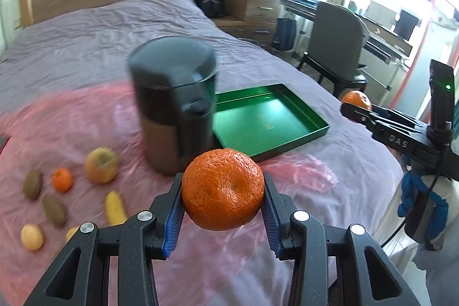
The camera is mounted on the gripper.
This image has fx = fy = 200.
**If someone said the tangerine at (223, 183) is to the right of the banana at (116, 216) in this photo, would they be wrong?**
no

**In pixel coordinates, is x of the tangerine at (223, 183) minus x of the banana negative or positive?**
positive

